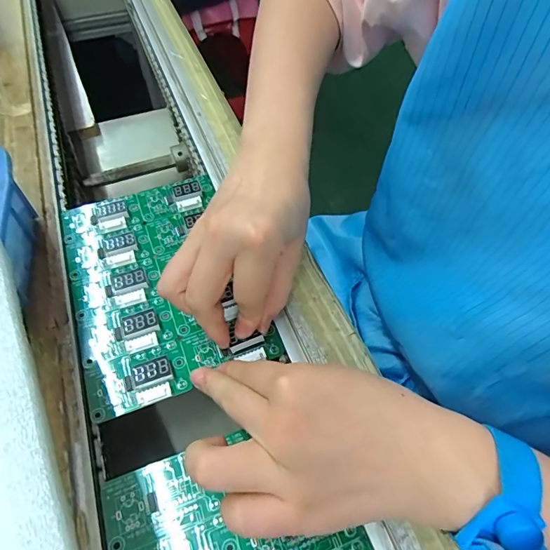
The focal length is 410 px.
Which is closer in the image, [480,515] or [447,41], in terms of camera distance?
[480,515]

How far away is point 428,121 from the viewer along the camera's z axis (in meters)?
0.245

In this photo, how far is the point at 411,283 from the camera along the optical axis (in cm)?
31.6

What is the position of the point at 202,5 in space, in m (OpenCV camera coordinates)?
(-0.201, -0.743, 1.144)

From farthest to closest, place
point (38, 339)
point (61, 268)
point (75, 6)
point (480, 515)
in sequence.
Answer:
point (75, 6) > point (61, 268) > point (38, 339) > point (480, 515)

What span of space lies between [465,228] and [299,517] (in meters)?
0.191

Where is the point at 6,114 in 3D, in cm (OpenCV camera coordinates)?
(-25.9, -15.4, 39.9)

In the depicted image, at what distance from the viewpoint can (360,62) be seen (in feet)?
1.129

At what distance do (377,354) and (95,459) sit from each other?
0.852 ft

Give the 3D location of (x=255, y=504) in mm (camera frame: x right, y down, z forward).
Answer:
(-9, 104, 188)

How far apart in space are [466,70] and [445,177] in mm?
68

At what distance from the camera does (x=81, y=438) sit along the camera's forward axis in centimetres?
24.0

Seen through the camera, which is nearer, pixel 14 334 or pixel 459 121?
pixel 14 334

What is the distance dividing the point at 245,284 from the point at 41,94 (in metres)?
0.354

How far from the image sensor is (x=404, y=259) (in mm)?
324

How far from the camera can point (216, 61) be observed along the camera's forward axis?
1.264 meters

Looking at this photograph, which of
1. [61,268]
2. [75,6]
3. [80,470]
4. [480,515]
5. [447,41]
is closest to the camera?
[480,515]

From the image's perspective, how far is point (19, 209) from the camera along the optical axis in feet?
0.982

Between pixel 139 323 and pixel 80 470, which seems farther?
pixel 139 323

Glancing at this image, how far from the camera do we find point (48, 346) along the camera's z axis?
26.6 cm

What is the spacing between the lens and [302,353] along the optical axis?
10.60 inches

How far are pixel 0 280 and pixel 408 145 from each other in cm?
24.5

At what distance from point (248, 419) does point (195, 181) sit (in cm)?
22.0
